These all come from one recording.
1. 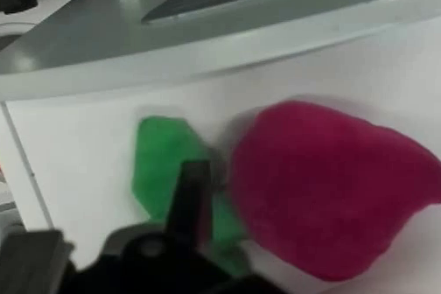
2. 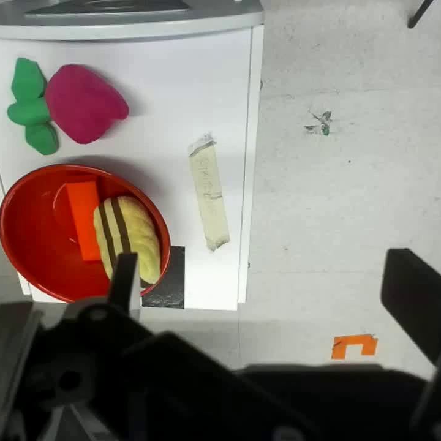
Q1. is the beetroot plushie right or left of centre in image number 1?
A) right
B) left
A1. A

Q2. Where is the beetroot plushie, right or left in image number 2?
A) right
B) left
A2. B

